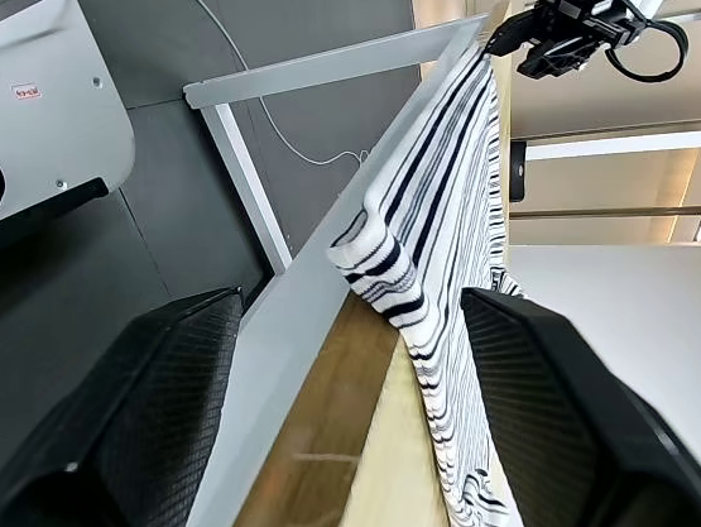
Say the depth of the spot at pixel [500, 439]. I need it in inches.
Roughly 3.1 inches from the viewpoint.
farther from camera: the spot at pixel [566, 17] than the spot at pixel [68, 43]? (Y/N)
N
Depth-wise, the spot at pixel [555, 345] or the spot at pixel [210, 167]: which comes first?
Looks like the spot at pixel [555, 345].
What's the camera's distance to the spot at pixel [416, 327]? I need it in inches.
About 5.5 inches.
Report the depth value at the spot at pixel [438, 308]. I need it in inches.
Looks like 6.4 inches.
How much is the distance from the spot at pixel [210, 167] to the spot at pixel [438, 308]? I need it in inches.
Straight line: 40.3 inches.
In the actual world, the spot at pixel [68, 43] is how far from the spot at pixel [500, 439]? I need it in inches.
That's roughly 25.5 inches.
